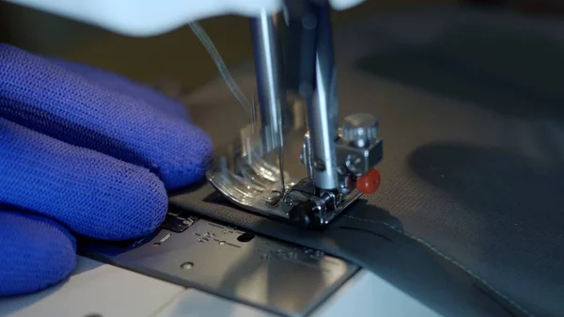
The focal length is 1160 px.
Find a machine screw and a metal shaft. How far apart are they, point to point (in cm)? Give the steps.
Machine screw: at (360, 130), depth ≈ 25.2 cm
Metal shaft: at (324, 104), depth ≈ 24.6 cm
Offset across the image ≈ 1.0 cm
Depth offset = 25.2 - 24.6 = 0.6 cm
Straight-line distance = √(offset across the image² + depth offset²) = √(1.0² + 0.6²) = 1.2 cm
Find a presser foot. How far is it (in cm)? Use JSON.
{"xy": [288, 191], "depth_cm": 26.7}
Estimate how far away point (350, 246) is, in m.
0.254
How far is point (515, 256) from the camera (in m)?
0.255
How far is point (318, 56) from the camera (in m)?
0.241
